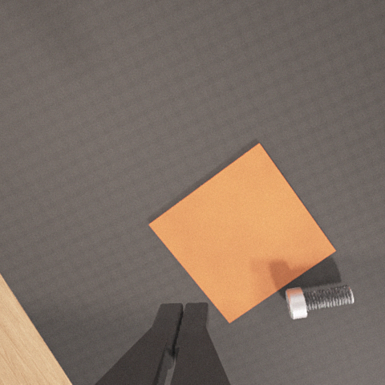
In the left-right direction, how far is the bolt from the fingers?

Compared with the fingertips, the bolt sits off to the side by 0.074 meters to the right.

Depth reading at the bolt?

The estimated depth of the bolt from the camera is 0.204 meters.

